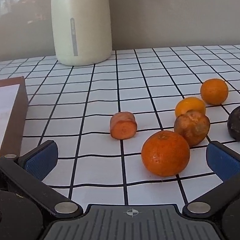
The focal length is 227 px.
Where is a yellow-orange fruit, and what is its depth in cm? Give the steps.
Pixel: (189, 106)
Opposite edges: (174, 108), (205, 104)
Size in the image = √((205 - 174)² + (108 - 104)²) = 31 px
Real size ≈ 3.6 cm
Distance = focal length · real size / size in the image = 227 · 3.6 / 31 = 26.4 cm
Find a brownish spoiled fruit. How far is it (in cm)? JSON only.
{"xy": [192, 126], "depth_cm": 21.5}
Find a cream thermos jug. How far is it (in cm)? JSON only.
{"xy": [81, 6], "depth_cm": 42.9}
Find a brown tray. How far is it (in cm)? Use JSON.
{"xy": [12, 121], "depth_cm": 20.8}
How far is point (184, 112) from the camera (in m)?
0.25
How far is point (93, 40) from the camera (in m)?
0.46
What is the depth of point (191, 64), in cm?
46.2
